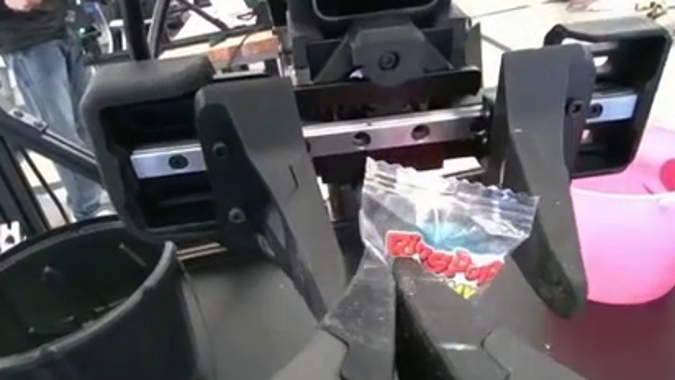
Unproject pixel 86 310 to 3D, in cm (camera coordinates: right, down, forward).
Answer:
(-23.3, 11.1, 48.7)

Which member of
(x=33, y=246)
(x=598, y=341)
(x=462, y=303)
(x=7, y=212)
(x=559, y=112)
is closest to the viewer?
(x=462, y=303)

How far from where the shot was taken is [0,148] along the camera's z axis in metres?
0.545

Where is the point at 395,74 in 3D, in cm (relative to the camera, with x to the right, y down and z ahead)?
(1.8, -3.6, 16.9)

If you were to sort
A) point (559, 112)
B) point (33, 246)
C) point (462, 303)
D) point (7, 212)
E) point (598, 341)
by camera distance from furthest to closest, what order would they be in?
1. point (7, 212)
2. point (33, 246)
3. point (598, 341)
4. point (559, 112)
5. point (462, 303)

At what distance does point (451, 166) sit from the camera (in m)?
0.194

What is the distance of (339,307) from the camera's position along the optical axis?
0.082 m

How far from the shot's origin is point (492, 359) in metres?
0.065

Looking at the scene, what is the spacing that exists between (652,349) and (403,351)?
1.334 feet

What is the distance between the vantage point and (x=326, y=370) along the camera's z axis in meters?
0.063

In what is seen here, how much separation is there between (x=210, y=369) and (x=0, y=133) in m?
0.318

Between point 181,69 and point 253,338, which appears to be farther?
point 253,338

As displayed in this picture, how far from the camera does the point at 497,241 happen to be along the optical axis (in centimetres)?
11.9

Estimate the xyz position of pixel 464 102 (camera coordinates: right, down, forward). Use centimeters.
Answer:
(4.3, -3.0, 18.1)

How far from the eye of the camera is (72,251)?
18.85 inches

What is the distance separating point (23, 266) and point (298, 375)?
1.564 ft

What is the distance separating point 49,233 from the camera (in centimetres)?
47.4

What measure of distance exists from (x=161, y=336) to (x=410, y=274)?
33.0cm

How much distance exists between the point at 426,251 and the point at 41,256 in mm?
448

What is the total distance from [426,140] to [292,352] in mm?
340

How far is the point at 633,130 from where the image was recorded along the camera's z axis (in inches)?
7.24

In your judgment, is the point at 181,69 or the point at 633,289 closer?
the point at 181,69

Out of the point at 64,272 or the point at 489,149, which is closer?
the point at 489,149
